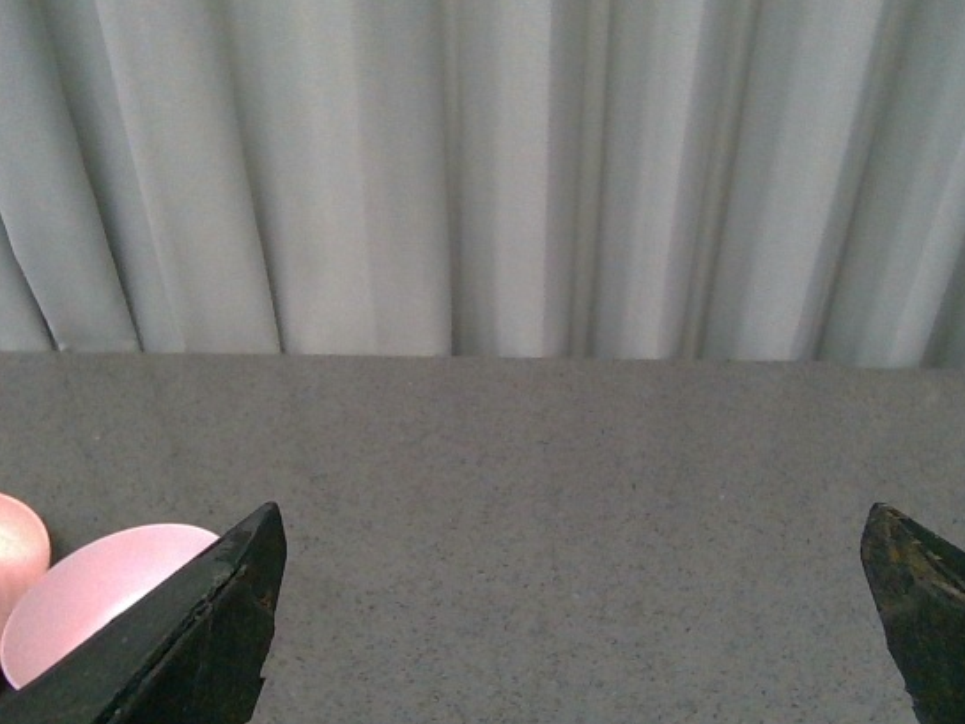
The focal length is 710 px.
Query: Sideways move to line up with the plate at (105, 576), please. Report lengths in cm. Positive means right.
Result: -25.3
Query: What is the forward (approach-axis) distance from the jaw tips to the plate at (105, 576)? Report lengths in cm.
Result: 23.0
